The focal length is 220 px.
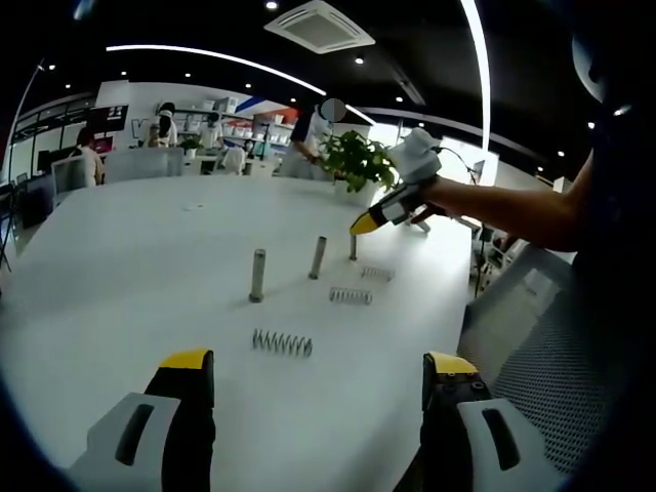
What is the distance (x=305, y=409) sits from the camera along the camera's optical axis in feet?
0.414

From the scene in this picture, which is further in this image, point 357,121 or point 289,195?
point 357,121

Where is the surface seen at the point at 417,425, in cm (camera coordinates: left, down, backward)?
(-7.4, 13.5, -11.9)

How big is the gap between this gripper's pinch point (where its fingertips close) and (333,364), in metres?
0.068

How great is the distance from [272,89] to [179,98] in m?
2.459

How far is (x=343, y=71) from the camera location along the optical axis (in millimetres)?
3351

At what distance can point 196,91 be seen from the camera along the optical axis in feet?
11.942

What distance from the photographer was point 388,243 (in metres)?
0.535

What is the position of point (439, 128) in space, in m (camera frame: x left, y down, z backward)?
(-2.988, -3.240, -4.315)

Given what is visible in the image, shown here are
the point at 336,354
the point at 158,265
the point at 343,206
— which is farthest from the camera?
the point at 343,206

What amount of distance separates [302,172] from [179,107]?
4928 mm

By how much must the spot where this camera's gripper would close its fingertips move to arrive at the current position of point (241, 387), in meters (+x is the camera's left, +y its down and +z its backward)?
(0.063, 0.039, -0.014)

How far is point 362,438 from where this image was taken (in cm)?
10.9

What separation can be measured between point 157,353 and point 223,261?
173mm

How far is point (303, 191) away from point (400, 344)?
0.915 meters

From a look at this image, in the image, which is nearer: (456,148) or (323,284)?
(323,284)

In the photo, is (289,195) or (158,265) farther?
(289,195)

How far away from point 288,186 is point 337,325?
989 mm

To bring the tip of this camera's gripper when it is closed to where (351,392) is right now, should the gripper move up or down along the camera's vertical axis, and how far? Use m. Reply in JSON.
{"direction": "down", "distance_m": 0.051}

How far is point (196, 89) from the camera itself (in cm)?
360.3

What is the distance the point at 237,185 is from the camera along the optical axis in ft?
2.813

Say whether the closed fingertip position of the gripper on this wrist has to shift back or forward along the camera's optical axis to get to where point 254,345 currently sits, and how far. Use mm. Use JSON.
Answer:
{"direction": "forward", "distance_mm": 55}

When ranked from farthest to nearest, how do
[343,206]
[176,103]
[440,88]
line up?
[176,103] > [440,88] > [343,206]

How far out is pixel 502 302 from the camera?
0.788ft

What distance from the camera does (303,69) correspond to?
3.434 meters

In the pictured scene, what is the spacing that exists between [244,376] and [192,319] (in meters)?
0.081

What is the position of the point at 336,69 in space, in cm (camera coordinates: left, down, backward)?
(-28.3, -387.3, -330.2)
